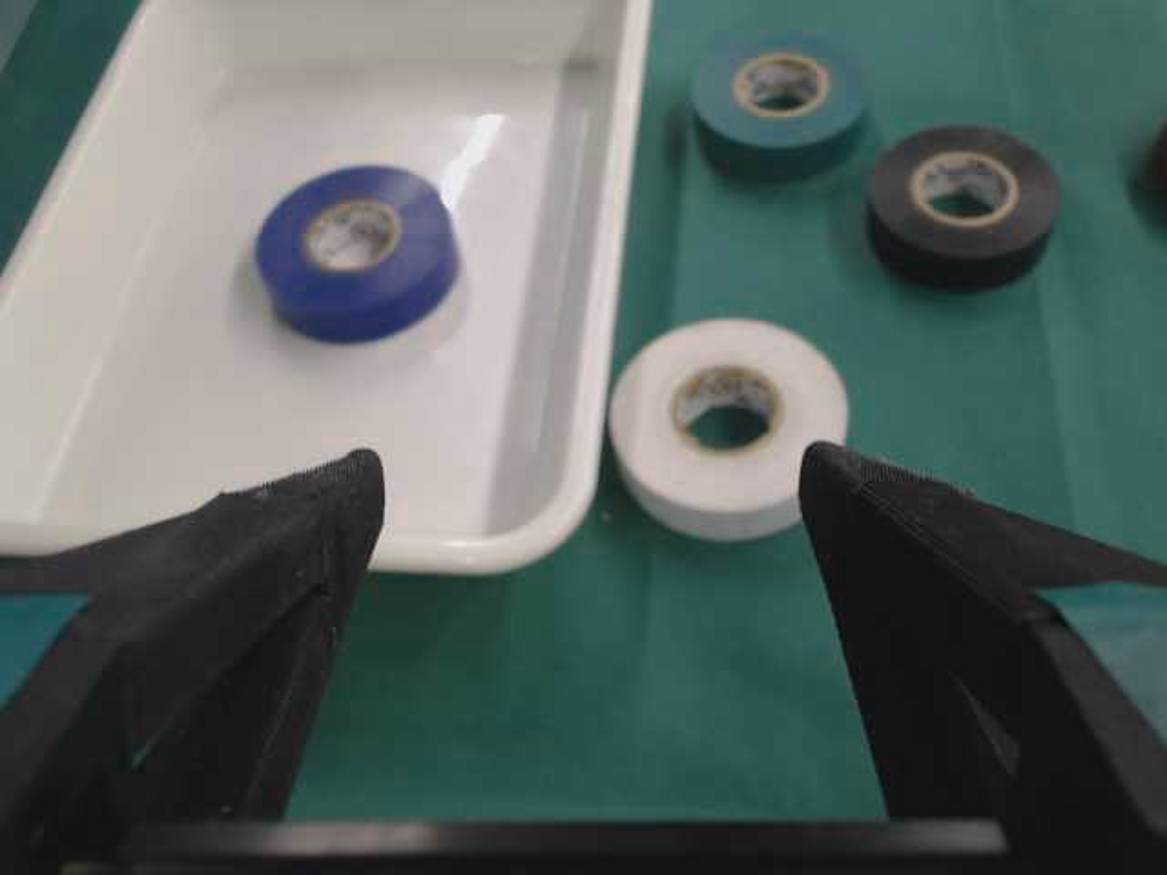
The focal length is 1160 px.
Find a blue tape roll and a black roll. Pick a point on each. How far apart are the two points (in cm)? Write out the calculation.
Blue tape roll: at (358, 250), depth ≈ 44.6 cm
Black roll: at (981, 164), depth ≈ 42.4 cm
Offset in the image plane ≈ 23.4 cm
Depth offset = 44.6 - 42.4 = 2.2 cm
Straight-line distance = √(offset in the image plane² + depth offset²) = √(23.4² + 2.2²) = 23.5 cm
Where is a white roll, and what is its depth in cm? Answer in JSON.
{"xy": [706, 493], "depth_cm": 35.7}
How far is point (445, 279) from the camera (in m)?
0.434
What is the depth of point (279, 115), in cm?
51.2
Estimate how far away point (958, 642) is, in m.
0.112
